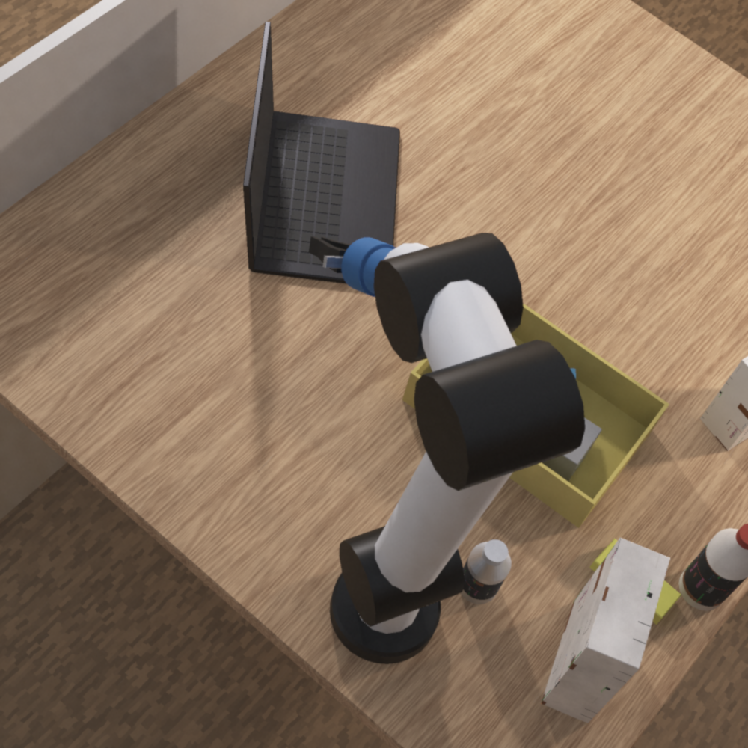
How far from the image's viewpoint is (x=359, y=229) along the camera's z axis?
1995 millimetres

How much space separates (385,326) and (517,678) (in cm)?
56.6

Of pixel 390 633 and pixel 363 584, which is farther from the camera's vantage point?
pixel 390 633

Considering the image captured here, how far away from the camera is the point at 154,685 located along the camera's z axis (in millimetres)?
2501

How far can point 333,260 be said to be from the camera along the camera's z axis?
4.684 ft

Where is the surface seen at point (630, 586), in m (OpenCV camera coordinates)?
(0.295, 0.244, 1.536)

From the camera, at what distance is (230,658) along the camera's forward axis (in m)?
2.547

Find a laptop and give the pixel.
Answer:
(313,183)

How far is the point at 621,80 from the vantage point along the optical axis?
224.6 cm

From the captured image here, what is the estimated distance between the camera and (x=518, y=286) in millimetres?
1302

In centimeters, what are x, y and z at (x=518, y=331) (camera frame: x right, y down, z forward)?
(20.9, -6.1, 193.2)

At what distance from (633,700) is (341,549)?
434 millimetres

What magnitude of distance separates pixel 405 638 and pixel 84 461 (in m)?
0.479

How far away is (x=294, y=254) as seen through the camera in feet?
6.409

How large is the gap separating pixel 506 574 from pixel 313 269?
551 mm

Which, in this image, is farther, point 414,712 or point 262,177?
point 262,177

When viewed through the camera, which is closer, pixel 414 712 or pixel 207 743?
pixel 414 712

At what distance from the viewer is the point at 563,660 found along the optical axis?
162.4 cm
